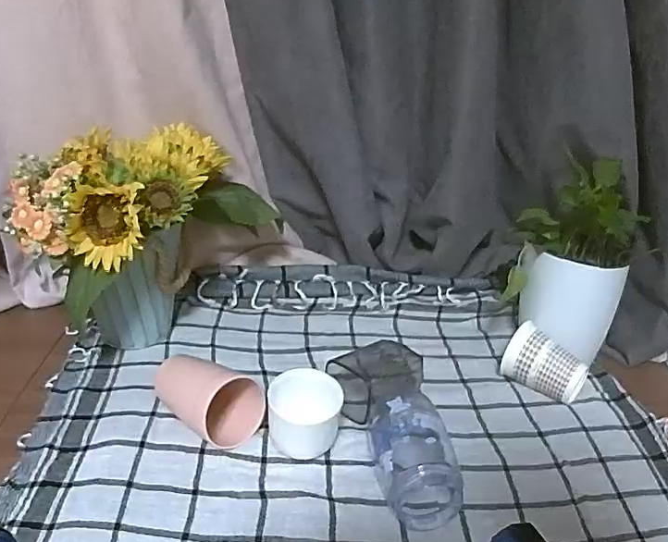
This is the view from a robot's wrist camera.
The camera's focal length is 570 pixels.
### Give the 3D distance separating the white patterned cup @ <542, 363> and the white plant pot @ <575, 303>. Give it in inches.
Straight line: 3.3 in.

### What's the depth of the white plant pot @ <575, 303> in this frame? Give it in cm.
Maybe 63.2 cm.

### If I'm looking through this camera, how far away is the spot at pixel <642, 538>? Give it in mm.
Approximately 416 mm.

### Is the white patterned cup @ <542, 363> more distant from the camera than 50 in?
No

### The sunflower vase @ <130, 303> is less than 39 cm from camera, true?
No

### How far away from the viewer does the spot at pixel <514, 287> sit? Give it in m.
About 0.645 m.

